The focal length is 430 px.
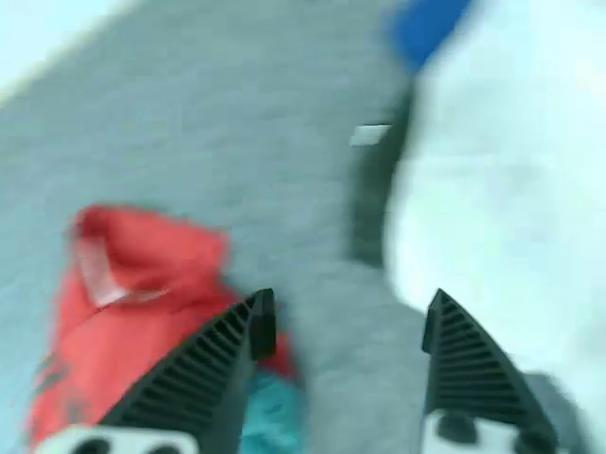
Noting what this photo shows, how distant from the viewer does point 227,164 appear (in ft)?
1.087

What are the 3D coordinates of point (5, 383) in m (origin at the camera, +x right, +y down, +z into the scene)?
(-0.265, 0.139, 0.381)

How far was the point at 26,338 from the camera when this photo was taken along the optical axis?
378 millimetres

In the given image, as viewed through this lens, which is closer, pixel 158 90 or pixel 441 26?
pixel 441 26

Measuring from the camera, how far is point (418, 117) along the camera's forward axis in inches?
11.33

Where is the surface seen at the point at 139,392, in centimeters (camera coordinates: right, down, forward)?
(-3.3, 3.3, 8.8)

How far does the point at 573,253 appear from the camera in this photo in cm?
25.1

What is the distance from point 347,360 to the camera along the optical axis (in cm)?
28.6

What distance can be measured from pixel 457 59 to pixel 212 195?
0.199 m

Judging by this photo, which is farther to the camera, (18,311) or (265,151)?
(18,311)

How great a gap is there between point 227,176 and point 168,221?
0.194ft

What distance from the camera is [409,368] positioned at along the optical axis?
0.896ft

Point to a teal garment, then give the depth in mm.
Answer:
[271, 416], 263 mm

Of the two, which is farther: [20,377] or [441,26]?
[20,377]

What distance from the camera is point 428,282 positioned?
0.275 m

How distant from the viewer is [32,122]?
0.406 m

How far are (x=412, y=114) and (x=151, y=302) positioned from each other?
224 mm

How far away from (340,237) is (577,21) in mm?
200
